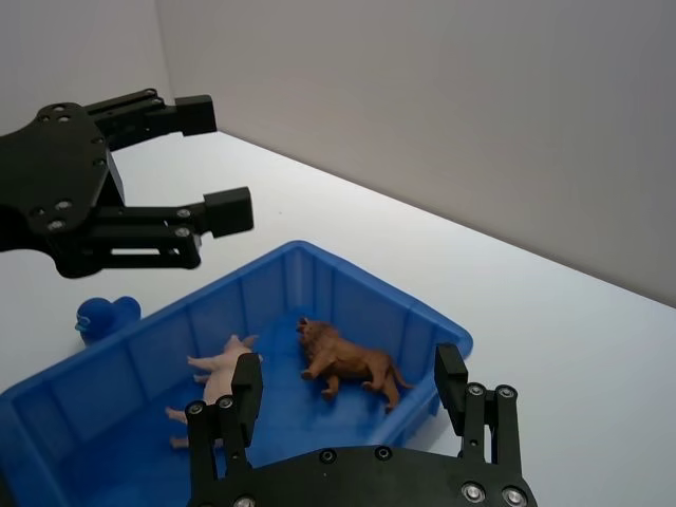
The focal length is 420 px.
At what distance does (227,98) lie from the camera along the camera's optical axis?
73.2cm

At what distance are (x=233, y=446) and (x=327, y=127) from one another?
1.791 feet

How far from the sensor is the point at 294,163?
2.168 ft

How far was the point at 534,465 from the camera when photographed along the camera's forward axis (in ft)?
0.94

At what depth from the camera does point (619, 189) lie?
41.5 centimetres

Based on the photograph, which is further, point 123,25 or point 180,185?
point 123,25

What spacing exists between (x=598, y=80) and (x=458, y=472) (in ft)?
1.38

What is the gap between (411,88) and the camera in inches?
20.02

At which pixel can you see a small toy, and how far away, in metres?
(106, 315), 0.336 metres

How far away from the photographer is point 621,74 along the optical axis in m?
0.38

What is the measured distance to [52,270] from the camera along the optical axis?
43.7 centimetres

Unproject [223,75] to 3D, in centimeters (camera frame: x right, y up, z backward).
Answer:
(-19.3, 30.8, -71.2)

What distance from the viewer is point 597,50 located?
1.248 feet

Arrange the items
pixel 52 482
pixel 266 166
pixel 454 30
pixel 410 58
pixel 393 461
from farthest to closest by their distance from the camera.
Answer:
pixel 266 166 → pixel 410 58 → pixel 454 30 → pixel 52 482 → pixel 393 461

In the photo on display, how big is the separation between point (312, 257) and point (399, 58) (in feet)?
0.97

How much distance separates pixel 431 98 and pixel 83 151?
0.42 metres

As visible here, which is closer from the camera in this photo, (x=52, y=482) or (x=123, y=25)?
(x=52, y=482)

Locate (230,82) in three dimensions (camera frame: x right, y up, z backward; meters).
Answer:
(-0.179, 0.293, -0.709)
